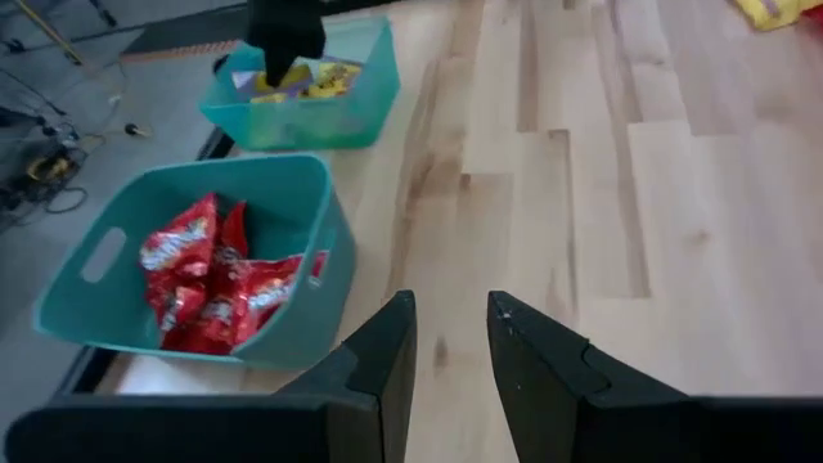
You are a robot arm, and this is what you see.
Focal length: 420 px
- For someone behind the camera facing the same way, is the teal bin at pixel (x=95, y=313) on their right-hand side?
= no
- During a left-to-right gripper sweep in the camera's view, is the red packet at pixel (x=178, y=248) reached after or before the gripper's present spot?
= before
